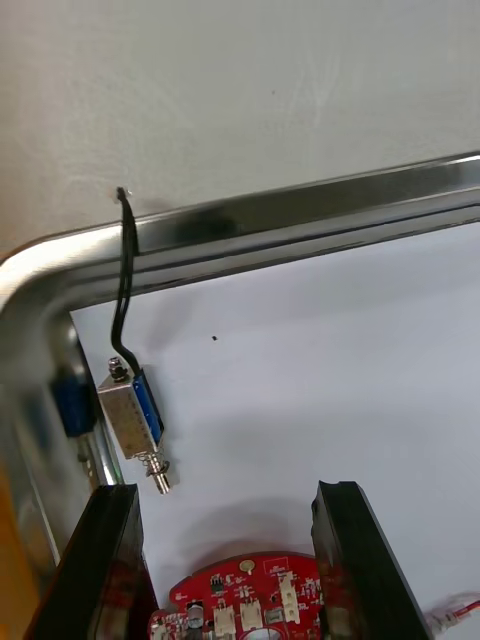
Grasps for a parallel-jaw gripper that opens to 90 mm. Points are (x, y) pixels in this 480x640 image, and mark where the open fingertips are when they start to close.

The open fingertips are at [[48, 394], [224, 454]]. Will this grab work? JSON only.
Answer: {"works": false, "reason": "blocked"}

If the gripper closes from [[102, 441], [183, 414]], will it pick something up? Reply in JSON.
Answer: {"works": true}

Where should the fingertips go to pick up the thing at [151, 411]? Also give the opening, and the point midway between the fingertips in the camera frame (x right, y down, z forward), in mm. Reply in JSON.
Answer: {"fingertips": [[93, 438], [187, 406]], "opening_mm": 38, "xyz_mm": [-35, 44, 152]}

